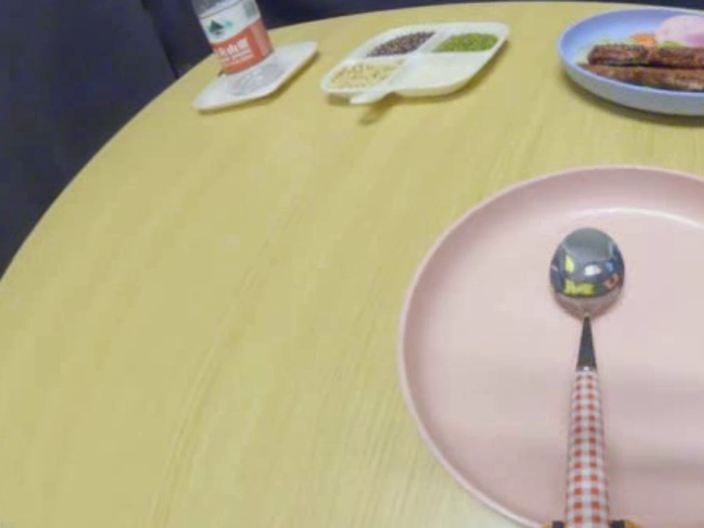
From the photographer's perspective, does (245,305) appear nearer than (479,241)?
No

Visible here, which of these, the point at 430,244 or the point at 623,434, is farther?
the point at 430,244

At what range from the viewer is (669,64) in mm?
315

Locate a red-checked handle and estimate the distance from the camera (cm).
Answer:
(586, 426), 15.4 cm

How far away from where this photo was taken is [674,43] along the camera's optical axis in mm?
367

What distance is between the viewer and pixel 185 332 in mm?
316

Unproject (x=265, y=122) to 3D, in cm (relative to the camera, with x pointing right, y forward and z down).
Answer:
(-9.9, 49.2, -15.5)

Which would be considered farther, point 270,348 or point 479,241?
point 270,348

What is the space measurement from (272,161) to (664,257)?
32.0 cm

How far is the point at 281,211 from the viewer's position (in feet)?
1.208

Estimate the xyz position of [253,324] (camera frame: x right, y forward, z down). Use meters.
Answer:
(-0.060, 0.296, 0.037)

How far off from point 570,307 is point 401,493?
0.399 feet

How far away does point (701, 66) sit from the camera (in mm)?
304

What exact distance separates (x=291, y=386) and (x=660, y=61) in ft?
1.190

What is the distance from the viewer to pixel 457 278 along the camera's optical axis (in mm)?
248

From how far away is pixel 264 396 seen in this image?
256mm

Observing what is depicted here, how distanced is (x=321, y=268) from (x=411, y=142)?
139 mm

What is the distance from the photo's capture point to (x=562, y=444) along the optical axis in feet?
0.577
